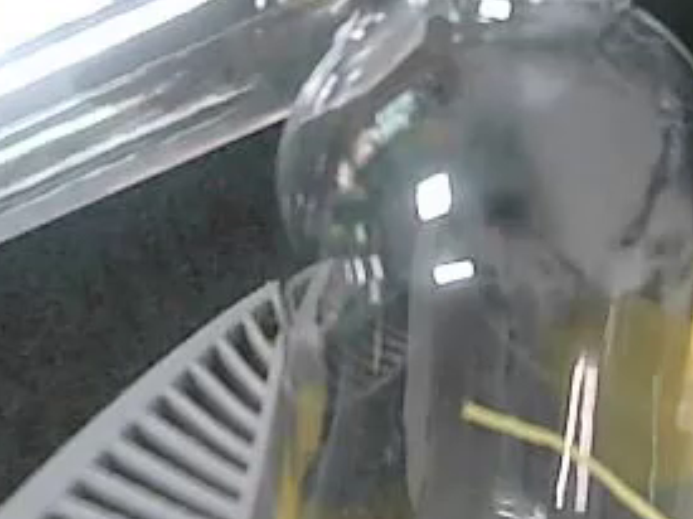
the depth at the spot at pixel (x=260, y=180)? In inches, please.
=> Around 5.8 inches.
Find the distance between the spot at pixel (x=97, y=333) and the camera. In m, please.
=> Maybe 0.154 meters.
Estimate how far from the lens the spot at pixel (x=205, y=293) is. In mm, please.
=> Estimated at 151 millimeters.
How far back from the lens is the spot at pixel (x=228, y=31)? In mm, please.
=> The camera is 129 millimeters from the spot at pixel (x=228, y=31).
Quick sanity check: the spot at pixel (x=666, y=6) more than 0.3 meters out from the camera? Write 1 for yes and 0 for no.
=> 0
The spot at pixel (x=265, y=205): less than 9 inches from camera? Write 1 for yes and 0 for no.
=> 1
